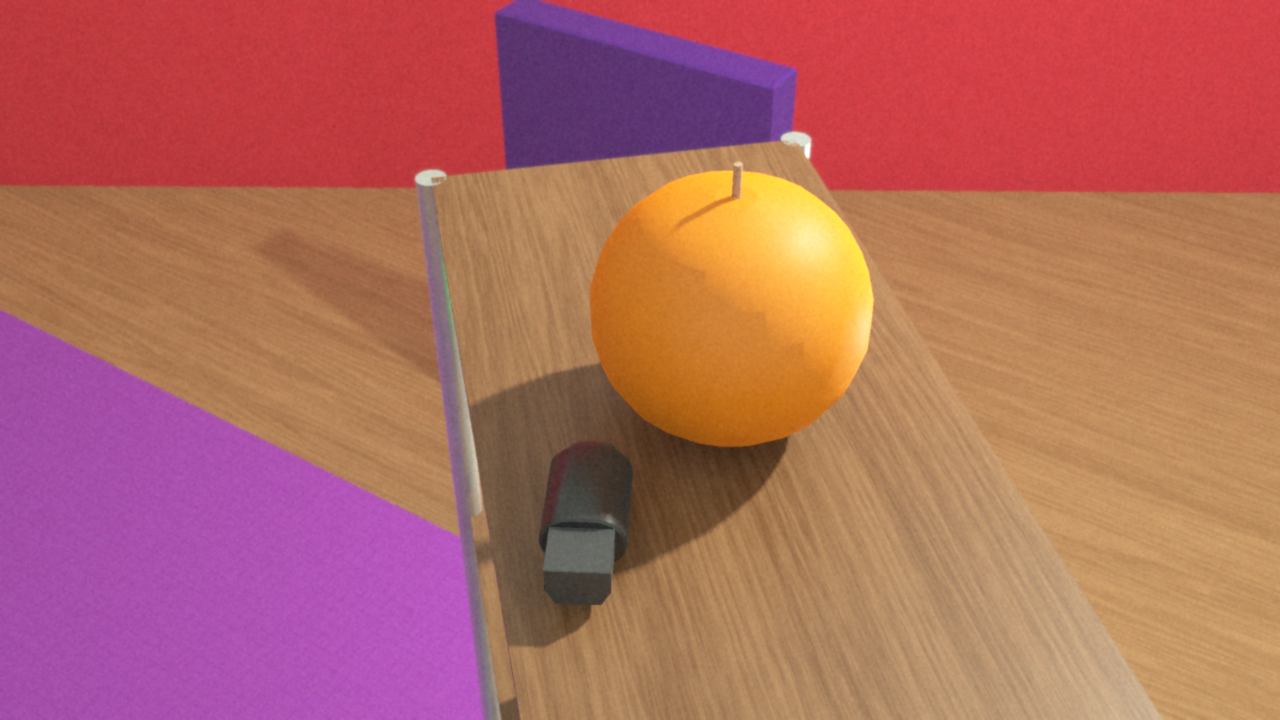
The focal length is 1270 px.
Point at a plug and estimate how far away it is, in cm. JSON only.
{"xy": [585, 521], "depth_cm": 33.1}
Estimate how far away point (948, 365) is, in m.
2.797
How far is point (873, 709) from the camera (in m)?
0.306
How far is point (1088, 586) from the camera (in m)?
2.300
